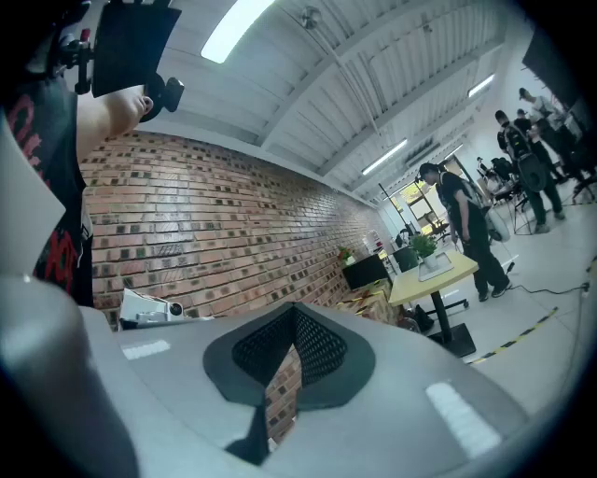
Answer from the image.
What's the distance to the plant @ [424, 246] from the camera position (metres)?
approx. 0.84 m
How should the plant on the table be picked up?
Grip its planter gently, not the leaves.
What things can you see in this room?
There is a brick wall, a table with a plant on it, dark screens, ceiling lights, several people and a dark gripper in front.
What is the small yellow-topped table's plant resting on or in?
The plant is in a light-coloured planter on top of the table.
